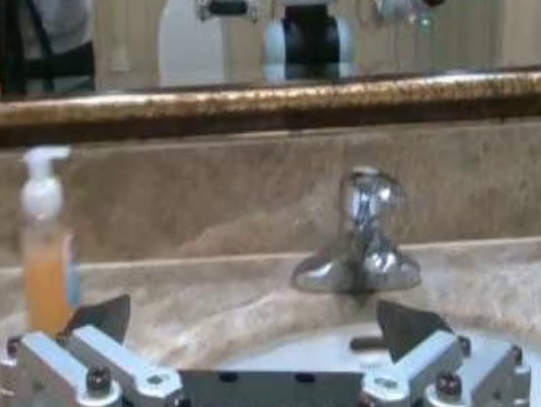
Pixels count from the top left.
1. Distance, the point at [29, 377] to the tap near [360, 238]?
40.1 centimeters
2. Distance, the point at [291, 216] to the point at [170, 214]?
14.3 centimeters
3. Distance, the point at [55, 303] to the point at [273, 394]?
43.7 centimeters
4. Distance, the point at [203, 66] to the point at [170, 394]?
223.3 centimeters
5. The tap near [360, 238] — depth?
51.2 centimeters
6. Let me know the depth of the point at [203, 66].
227.4 centimeters
7. Say which is nearer to the lens: the point at [55, 303] or the point at [273, 394].
the point at [273, 394]
